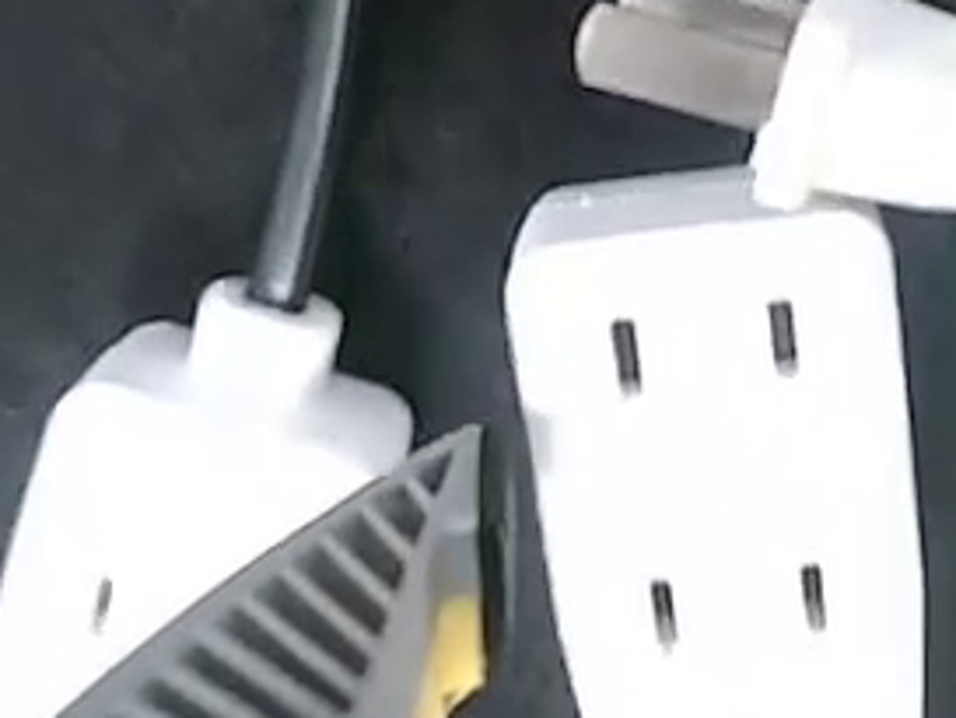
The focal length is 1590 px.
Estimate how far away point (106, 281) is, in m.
0.14
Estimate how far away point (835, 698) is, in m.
0.13
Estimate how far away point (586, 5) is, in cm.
13.2
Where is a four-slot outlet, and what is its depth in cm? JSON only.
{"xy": [726, 530], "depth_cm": 12.5}
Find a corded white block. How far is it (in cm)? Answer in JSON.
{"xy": [159, 502], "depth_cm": 12.9}
